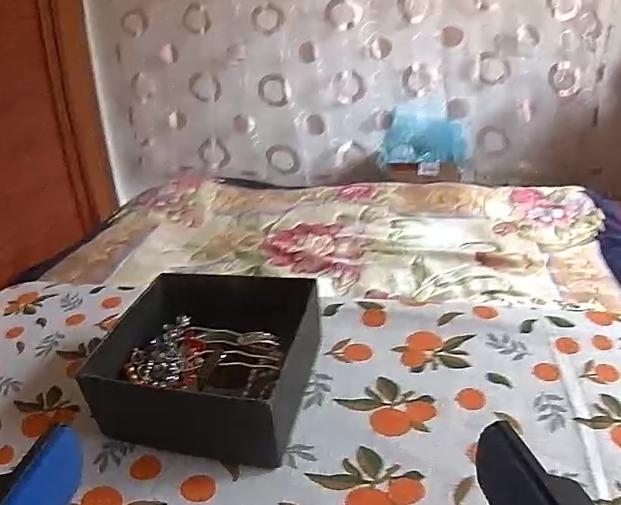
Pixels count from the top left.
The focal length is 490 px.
> Tell which is farther away: the spot at x=83, y=410 or the spot at x=403, y=31. Tell me briefly.
I think the spot at x=403, y=31.
> Check the photo: how much farther is the spot at x=106, y=193 than the spot at x=523, y=81? Tell me briefly.
Around 0.45 m, I think.
> How far is the spot at x=291, y=333 to the spot at x=286, y=183? Tell me briefly.
Around 1.93 m, point to point.
> Depth of the spot at x=291, y=333 from the viewer? Tell me briefly.
0.35 m or so.
> Find the depth of the spot at x=5, y=428. Tell me briefly.
Depth: 0.29 m.
> From the spot at x=106, y=193, how far is the spot at x=523, y=81? Tell me briefly.
Estimated: 2.01 m.
> Estimate the camera's range to the spot at x=286, y=183. Tell me briefly.
The spot at x=286, y=183 sits about 2.25 m away.
> How far would I have to move to get from the spot at x=83, y=410 to the spot at x=403, y=31 in a straight line? Tell me briefly.
Around 1.96 m.
